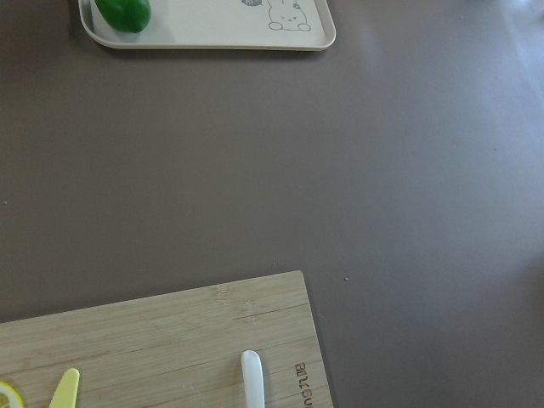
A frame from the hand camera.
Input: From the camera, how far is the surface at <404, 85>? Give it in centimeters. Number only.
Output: 54.7
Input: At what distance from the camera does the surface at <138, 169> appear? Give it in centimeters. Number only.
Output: 38.9
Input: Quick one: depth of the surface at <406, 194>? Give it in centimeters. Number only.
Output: 48.7
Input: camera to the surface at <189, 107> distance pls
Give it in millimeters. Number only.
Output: 429
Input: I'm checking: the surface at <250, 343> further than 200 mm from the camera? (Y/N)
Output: Y
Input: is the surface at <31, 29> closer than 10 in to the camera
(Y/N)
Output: N
